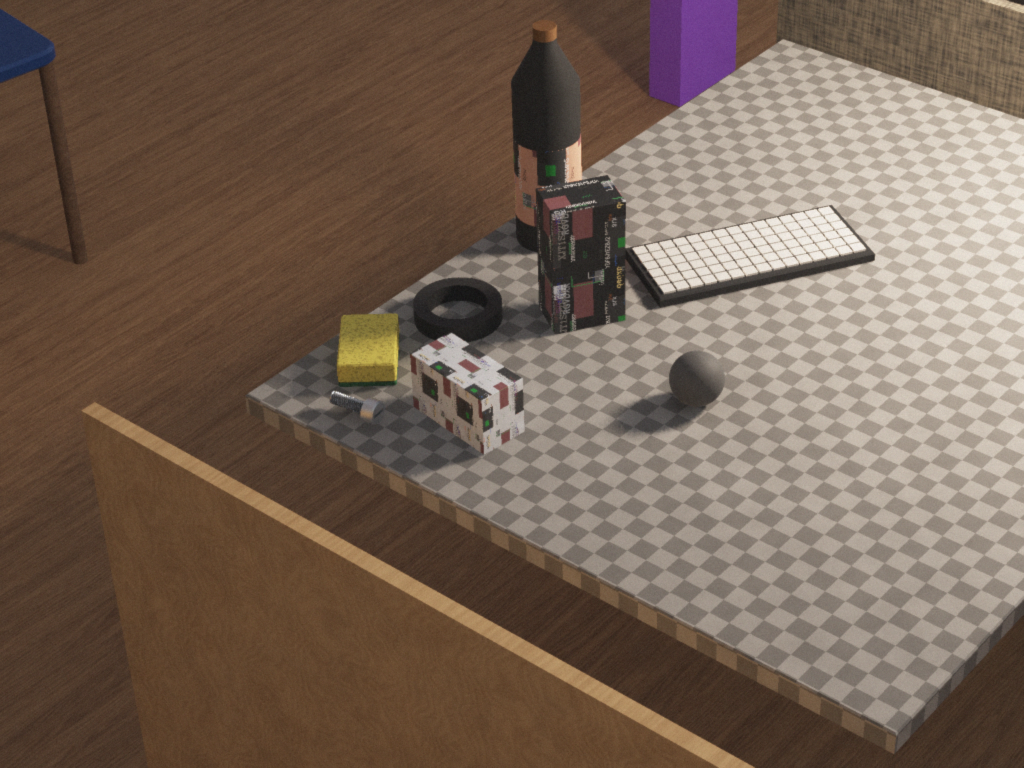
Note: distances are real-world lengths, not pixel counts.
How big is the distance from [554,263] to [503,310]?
5.43 inches

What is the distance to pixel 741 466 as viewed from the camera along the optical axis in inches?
96.85

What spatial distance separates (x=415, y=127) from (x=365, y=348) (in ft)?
6.486

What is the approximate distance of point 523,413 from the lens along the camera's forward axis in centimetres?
250.6

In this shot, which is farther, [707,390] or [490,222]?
[490,222]

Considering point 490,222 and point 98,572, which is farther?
point 490,222

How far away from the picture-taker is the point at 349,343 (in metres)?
2.622

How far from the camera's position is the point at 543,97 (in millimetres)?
2694

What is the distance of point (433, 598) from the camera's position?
6.998ft

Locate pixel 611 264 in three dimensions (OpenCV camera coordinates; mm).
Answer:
(123, -147, 2645)

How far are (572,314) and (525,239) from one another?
0.665 ft

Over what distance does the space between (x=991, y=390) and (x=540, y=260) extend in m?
0.573

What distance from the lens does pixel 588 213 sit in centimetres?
259.1

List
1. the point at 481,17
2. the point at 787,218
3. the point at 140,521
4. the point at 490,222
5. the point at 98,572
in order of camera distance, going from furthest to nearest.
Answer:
the point at 481,17 > the point at 490,222 > the point at 98,572 > the point at 787,218 > the point at 140,521

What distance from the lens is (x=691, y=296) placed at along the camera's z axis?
8.944 ft

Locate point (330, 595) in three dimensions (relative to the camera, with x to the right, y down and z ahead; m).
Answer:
(-0.190, 0.221, 2.240)

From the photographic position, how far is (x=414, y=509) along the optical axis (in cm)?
351.3

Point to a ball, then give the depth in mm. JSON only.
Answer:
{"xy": [696, 378], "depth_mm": 2510}
